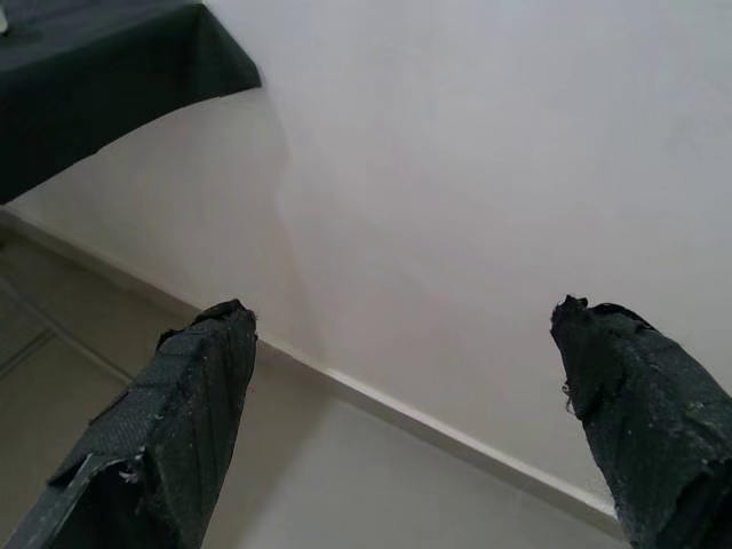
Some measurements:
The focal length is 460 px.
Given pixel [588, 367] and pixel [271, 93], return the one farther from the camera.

Pixel [271, 93]

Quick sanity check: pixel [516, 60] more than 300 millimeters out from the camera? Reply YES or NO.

YES

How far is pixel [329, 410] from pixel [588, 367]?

~870 millimeters

